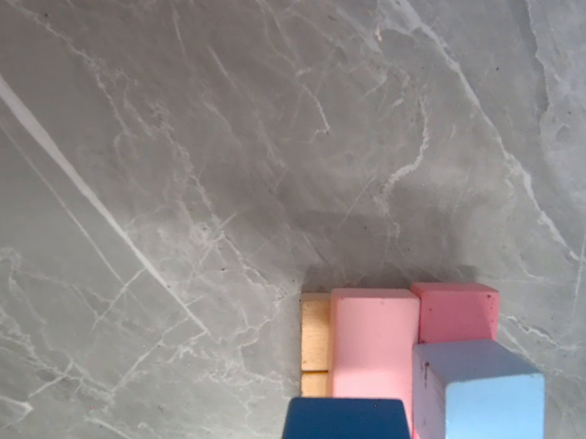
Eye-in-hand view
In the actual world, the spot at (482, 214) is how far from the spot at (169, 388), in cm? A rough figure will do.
About 14cm.
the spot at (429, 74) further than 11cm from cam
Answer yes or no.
yes
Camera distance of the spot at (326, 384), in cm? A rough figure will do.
Maybe 15cm.
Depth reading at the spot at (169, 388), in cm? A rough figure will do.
Around 16cm.
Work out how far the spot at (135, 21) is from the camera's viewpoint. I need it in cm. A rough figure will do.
16cm from the camera.
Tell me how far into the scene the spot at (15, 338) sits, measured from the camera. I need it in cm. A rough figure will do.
16cm or so.
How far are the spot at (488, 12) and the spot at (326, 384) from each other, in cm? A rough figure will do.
About 15cm.
